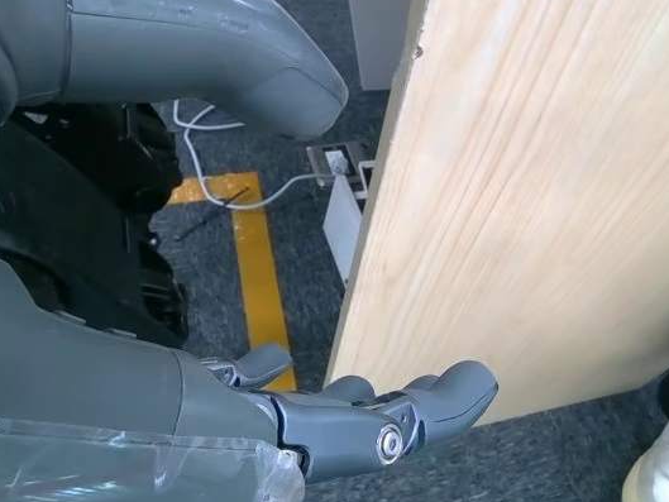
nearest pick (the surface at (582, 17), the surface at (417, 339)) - The surface at (582, 17)
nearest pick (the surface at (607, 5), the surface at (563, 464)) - The surface at (607, 5)
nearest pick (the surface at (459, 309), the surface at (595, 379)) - The surface at (459, 309)
